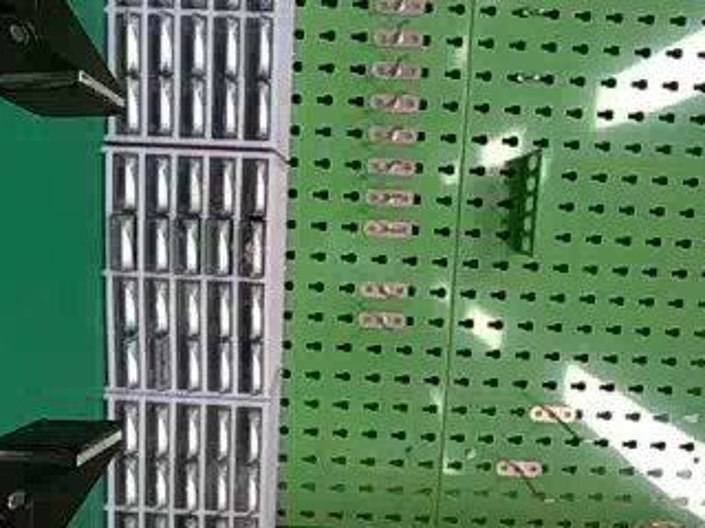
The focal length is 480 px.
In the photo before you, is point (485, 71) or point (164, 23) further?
point (485, 71)

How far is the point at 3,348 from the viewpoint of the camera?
45.9 centimetres

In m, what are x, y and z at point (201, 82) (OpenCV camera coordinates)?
(-0.192, -0.231, 0.601)

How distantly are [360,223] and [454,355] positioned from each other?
27.0 centimetres

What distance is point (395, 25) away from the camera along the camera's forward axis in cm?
74.5

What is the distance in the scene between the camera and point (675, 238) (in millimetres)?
780

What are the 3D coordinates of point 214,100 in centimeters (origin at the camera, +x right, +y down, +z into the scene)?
(-17.6, -21.0, 60.6)

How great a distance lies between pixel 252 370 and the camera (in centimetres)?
63.7

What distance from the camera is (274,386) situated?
72.1cm

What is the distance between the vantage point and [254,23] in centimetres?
60.1

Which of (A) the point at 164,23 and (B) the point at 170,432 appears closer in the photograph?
(A) the point at 164,23

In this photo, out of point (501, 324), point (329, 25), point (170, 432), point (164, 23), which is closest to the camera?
point (164, 23)

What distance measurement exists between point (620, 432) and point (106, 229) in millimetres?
867

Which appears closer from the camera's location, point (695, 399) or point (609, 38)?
point (609, 38)

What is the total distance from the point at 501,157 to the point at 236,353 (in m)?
0.506

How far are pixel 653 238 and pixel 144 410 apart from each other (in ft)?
2.700

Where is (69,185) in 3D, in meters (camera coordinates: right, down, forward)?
(-0.331, -0.092, 0.547)

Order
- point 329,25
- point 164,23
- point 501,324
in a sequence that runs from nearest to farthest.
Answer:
point 164,23
point 329,25
point 501,324

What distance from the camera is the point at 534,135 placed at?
763 millimetres

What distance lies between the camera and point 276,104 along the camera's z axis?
624 millimetres

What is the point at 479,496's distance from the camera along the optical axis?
81.7 centimetres

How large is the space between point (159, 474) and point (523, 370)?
58.2 centimetres

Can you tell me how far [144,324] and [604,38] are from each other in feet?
2.661
